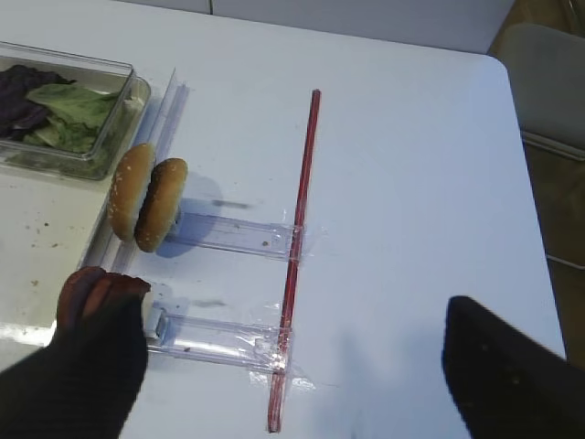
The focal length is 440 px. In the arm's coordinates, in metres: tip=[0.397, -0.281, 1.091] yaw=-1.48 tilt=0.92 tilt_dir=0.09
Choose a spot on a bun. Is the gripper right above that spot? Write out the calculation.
Bun: at (169, 174)
Going straight down, the gripper lands at: (288, 429)
Error right in the picture: about -0.109 m
Error up in the picture: about 0.196 m
Picture right, in the arm's axes = (cos(yaw), sin(yaw)) = (cos(-1.48), sin(-1.48)) = (0.091, -0.996)
Picture up, in the arm's axes = (-sin(yaw), cos(yaw)) = (0.996, 0.091)
Move = error right * picture right + error up * picture up = -0.109 * (0.091, -0.996) + 0.196 * (0.996, 0.091) = (0.185, 0.126) m
Goal = tip + move = (0.397, -0.281) + (0.185, 0.126) = (0.582, -0.155) m
Distance to move = sqrt(0.185^2 + 0.126^2) = 0.224 m
Lined up (within 0.02 m)? 0.224 >= 0.02, so no
